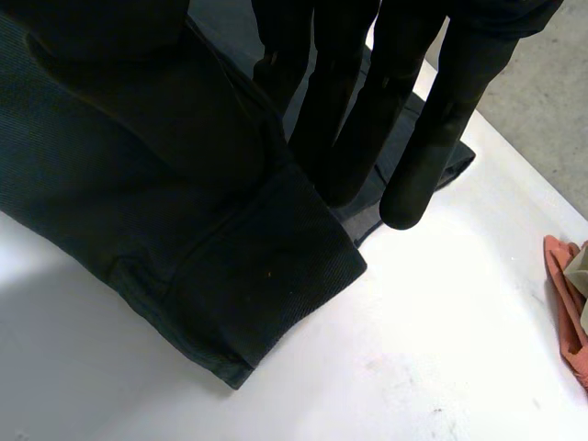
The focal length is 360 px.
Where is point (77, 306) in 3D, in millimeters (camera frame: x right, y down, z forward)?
(-75, 31, 127)

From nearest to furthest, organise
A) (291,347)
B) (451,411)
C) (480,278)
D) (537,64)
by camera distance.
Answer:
1. (291,347)
2. (451,411)
3. (480,278)
4. (537,64)

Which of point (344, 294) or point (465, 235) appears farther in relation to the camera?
point (465, 235)

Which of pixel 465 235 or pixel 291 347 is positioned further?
pixel 465 235

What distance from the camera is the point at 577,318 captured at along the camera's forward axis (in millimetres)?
295

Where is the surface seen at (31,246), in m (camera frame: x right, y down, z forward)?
(-0.094, 0.011, 0.130)

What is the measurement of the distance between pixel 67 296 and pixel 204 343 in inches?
2.03

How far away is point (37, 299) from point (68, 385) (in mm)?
31

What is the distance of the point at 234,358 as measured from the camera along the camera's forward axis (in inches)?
4.98

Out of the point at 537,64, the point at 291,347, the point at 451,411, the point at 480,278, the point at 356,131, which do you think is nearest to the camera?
the point at 356,131

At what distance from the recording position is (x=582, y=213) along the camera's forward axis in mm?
598

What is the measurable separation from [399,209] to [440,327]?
0.135 metres

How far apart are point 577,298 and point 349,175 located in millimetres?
306

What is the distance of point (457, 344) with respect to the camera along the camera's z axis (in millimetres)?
222

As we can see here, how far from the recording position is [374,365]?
0.587 feet

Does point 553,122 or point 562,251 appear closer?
point 562,251

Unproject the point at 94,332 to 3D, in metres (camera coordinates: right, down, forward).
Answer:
(-0.069, 0.040, 0.125)

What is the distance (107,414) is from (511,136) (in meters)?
0.698

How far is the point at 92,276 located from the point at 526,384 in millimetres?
267

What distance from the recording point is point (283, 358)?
0.510 ft

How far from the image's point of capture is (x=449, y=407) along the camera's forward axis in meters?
0.189

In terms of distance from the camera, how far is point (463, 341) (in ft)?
0.745

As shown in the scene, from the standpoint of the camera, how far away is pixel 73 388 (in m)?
0.113
